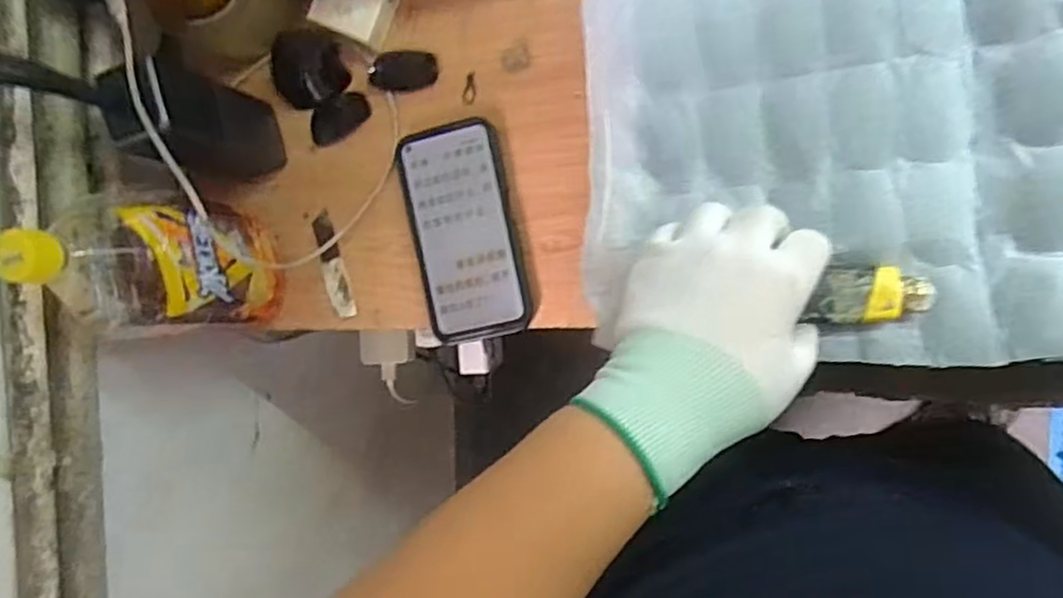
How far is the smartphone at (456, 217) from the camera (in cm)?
53.5
